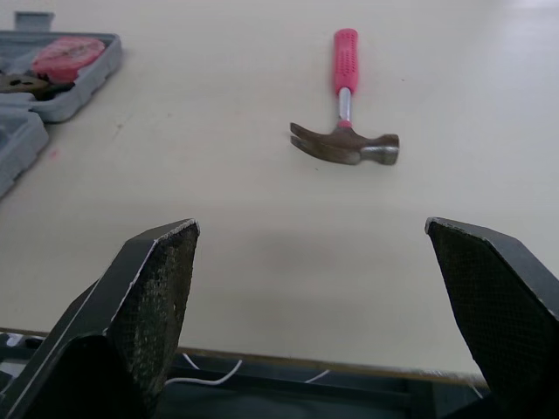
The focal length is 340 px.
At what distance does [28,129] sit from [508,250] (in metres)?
0.293

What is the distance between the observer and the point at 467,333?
0.263ft

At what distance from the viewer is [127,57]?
343 millimetres

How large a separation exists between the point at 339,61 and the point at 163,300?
292 millimetres

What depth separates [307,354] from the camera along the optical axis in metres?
0.148

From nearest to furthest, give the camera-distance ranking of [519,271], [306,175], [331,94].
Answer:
1. [519,271]
2. [306,175]
3. [331,94]

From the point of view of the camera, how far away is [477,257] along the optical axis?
0.075m

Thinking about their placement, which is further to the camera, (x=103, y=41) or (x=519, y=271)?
(x=103, y=41)

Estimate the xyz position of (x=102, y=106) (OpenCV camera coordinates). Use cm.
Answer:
(-15.3, -9.0, 29.2)

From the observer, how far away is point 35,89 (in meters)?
0.277

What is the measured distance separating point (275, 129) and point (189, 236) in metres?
0.183

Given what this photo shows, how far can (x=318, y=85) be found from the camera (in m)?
0.297

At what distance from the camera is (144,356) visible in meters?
0.064

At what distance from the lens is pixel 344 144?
237 mm

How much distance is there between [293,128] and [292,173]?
1.59 inches

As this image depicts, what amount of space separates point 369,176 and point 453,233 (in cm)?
14.4

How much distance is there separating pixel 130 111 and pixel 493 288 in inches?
11.55

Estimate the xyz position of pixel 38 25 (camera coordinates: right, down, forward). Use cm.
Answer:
(-24.4, -18.8, 34.0)

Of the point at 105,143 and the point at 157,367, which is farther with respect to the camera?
the point at 105,143

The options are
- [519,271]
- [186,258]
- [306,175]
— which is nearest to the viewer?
[519,271]

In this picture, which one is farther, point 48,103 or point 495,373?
point 48,103

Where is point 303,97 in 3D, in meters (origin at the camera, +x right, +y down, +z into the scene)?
(0.021, -0.096, 0.287)

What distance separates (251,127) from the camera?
266mm
